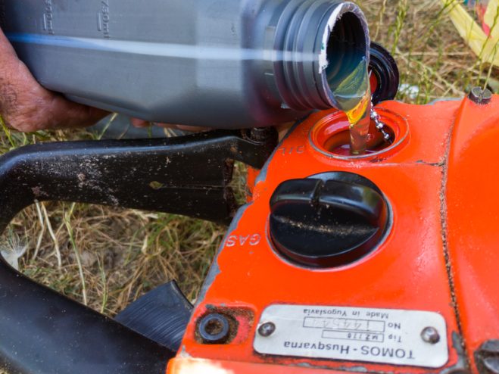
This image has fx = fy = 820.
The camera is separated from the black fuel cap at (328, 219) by 0.28 m.
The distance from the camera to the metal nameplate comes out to 0.26 m.
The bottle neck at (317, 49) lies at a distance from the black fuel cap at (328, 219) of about 0.06 m.
